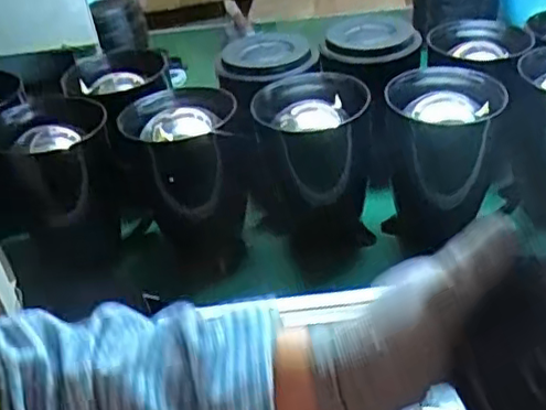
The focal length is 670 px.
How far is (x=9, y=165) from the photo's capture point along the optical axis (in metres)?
0.754

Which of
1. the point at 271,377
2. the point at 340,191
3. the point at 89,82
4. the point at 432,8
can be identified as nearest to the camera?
the point at 271,377

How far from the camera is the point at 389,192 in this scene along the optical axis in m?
0.842

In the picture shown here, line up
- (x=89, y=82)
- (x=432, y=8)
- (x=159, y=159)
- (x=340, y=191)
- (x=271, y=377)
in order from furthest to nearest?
(x=432, y=8)
(x=89, y=82)
(x=340, y=191)
(x=159, y=159)
(x=271, y=377)

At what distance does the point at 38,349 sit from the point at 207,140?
38.7cm

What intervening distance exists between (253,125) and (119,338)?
1.434 ft

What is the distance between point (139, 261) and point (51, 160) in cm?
20.0

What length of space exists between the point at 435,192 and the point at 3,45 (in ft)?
2.840

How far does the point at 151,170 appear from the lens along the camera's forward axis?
0.755 m

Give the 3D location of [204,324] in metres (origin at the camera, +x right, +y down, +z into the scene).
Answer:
(-0.035, 0.062, 0.351)

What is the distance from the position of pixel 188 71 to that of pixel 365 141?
0.600 metres

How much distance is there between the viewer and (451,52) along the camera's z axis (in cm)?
88.2

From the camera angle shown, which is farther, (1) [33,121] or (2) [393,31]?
(2) [393,31]

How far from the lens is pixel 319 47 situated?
881mm

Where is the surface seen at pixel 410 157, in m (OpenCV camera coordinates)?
(0.162, -0.056, 0.782)

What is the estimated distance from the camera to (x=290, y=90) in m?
0.785

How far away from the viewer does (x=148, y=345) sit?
14.06 inches

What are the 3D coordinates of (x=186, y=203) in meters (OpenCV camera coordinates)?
(-0.101, -0.002, 0.811)

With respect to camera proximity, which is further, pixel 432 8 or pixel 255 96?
pixel 432 8

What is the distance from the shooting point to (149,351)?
0.354m

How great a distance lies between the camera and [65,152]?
2.385 ft

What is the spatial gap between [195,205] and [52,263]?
8.50 inches

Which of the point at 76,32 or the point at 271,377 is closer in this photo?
the point at 271,377
